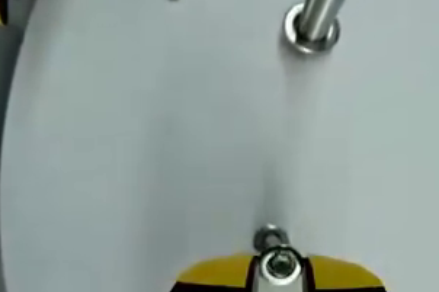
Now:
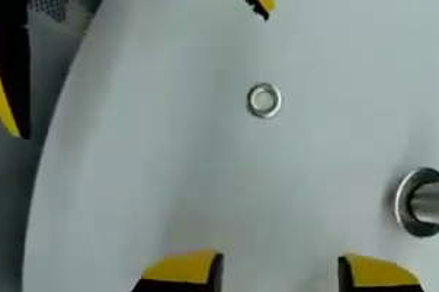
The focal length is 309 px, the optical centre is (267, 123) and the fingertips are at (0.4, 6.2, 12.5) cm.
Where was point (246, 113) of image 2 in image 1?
out of view
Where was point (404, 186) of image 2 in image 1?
[291, 13]
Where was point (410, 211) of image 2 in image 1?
[301, 34]
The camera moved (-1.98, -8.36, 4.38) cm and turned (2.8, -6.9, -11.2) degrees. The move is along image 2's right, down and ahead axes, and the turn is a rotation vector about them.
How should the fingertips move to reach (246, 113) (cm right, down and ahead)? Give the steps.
In image 1: out of view, so can't triangulate
Estimated depth: about 17.0 cm
Right of the camera = (x - centre x) * depth / focal length = (246 - 267) * 17.0 / 309 = -1.2 cm
Down from the camera = (y - centre y) * depth / focal length = (113 - 123) * 17.0 / 309 = -0.6 cm
Offset = (right, down, depth) - fingertips = (-1.2, -0.6, 17.0) - (0.4, 6.2, 12.5) = (-1.6, -6.8, 4.5) cm
Would closing now pinch that exact spot? no
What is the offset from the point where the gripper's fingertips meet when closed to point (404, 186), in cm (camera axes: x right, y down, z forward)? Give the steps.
In image 1: (291, 13)
Lens distortion: too large to triangulate
Estimated depth: about 14.4 cm
Right of the camera: about 7.0 cm
Down from the camera: about 3.2 cm
Offset = (right, down, depth) - fingertips = (7.0, 3.2, 14.4) - (0.4, 6.2, 12.5) = (6.6, -3.0, 1.9) cm
Would closing now pinch that exact spot? no
